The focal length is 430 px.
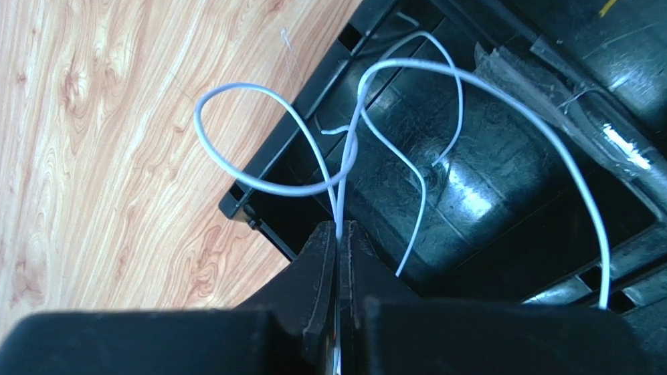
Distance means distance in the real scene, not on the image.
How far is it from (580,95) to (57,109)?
1.356 feet

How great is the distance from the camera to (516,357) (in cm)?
3.1

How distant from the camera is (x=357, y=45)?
0.146 m

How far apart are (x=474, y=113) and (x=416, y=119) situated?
0.029 metres

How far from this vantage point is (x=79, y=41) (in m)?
0.335

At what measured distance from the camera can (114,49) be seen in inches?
12.57

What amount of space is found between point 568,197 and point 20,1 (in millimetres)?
429

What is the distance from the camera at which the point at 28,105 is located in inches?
15.83

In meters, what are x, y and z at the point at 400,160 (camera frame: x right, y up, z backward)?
(0.037, 0.015, -0.234)

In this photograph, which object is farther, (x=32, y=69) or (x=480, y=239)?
(x=32, y=69)

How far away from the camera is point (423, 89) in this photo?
21.4 cm

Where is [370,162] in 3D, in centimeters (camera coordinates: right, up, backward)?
(2.1, 1.4, -24.4)

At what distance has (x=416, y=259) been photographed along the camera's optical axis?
251 mm

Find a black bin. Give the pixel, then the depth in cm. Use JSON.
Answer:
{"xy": [518, 174], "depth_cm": 20.9}

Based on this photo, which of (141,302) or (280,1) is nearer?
(280,1)

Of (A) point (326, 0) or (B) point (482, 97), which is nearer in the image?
(B) point (482, 97)

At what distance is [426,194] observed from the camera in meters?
0.235

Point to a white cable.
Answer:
[478, 84]

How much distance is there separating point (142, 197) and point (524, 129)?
0.995 ft
